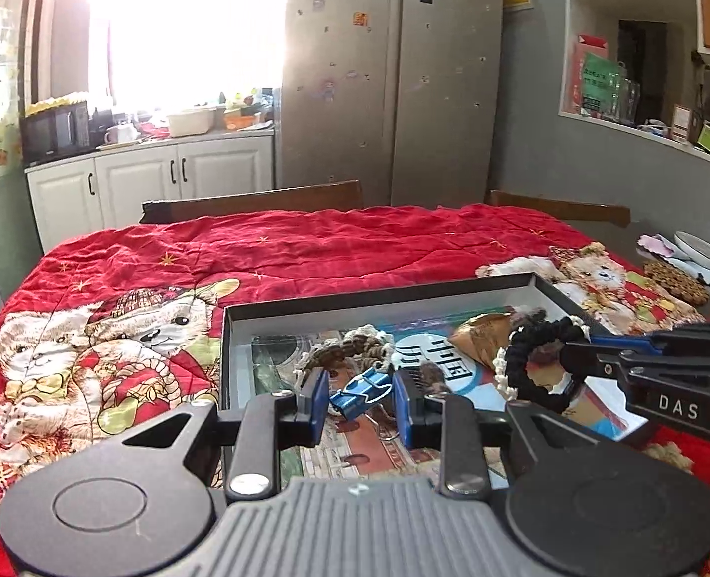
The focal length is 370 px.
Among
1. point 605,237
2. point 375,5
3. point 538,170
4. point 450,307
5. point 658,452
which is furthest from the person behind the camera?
point 538,170

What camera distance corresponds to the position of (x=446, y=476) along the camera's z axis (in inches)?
2.45

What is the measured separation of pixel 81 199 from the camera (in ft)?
4.792

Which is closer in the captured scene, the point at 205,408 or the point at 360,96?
the point at 205,408

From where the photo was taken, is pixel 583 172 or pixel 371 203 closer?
pixel 583 172

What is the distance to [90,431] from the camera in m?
0.210

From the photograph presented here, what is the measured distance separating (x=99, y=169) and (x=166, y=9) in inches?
41.03

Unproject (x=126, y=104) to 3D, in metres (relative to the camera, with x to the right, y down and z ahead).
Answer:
(-1.323, -1.058, 1.641)

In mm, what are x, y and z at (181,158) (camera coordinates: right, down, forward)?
(-816, -612, 1532)

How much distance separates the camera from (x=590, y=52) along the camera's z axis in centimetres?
94.4

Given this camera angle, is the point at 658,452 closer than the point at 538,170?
Yes

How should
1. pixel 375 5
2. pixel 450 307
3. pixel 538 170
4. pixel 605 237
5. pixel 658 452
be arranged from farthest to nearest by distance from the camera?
1. pixel 538 170
2. pixel 375 5
3. pixel 605 237
4. pixel 450 307
5. pixel 658 452

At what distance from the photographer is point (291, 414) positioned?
0.103 m

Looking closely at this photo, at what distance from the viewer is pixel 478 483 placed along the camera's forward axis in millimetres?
59

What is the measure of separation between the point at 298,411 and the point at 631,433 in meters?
0.217

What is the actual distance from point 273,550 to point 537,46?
1.706 m

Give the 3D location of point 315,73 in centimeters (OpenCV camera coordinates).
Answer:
(-14.6, -78.6, 119.3)

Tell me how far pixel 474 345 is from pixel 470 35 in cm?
150.0

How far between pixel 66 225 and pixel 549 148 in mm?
2312

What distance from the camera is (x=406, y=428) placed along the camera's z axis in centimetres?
9.5

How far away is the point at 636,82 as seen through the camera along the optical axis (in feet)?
2.894

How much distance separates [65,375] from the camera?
0.251 m

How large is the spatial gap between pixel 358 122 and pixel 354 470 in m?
1.346
